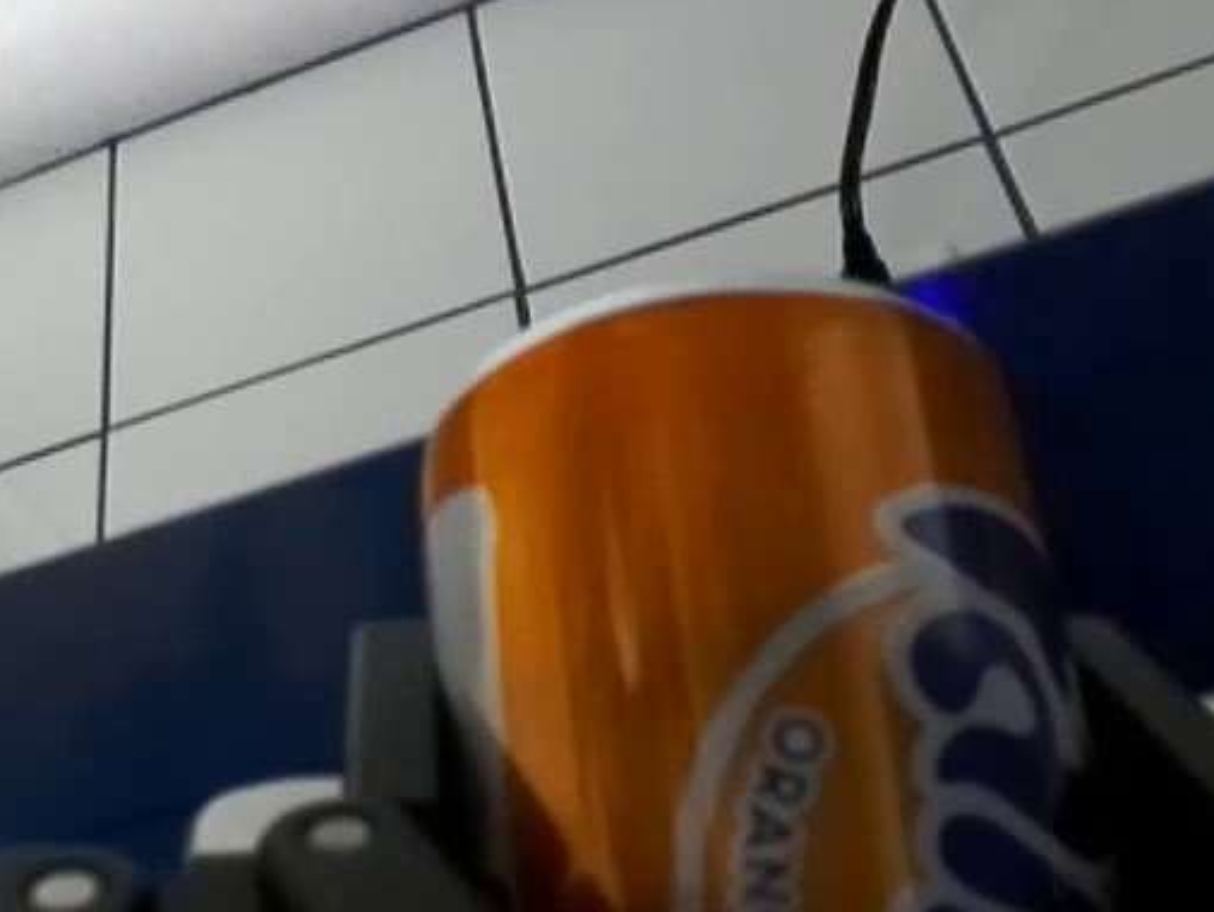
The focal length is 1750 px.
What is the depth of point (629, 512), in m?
0.14
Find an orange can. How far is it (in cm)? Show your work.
Position in the image: (716, 524)
Edges: (470, 754), (1063, 662)
Span in the image = √((1063 − 470)² + (754 − 662)²) = 600 px
Physical span ≈ 4.9 cm
Distance from the camera = focal length × physical span ÷ span in the image = 1750 × 4.9 ÷ 600 = 14.3 cm
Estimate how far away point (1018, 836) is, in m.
0.13
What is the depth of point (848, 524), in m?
0.14
